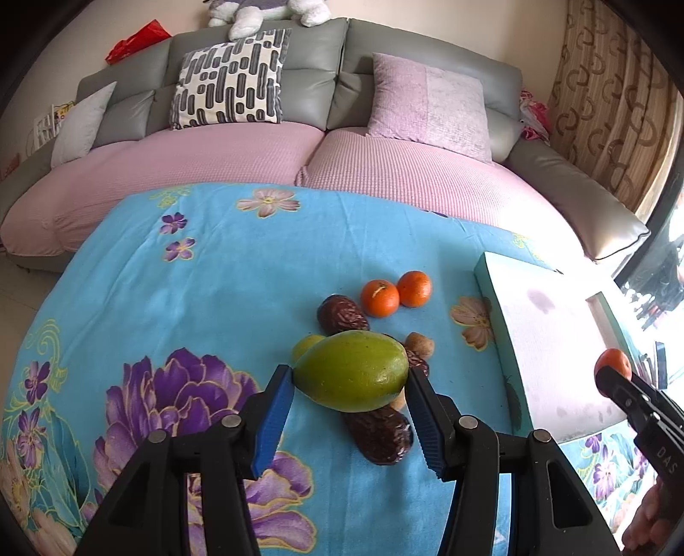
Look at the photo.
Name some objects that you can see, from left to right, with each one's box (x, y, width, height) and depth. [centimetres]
- brown nut: [317, 294, 53, 42], 20.8 cm
- brown nut: [341, 405, 72, 60], 14.5 cm
- pink pillow: [367, 53, 125, 110], 58.1 cm
- brown nut: [389, 388, 17, 23], 17.2 cm
- brown nut: [404, 332, 31, 29], 20.6 cm
- brown nut: [404, 346, 26, 31], 19.4 cm

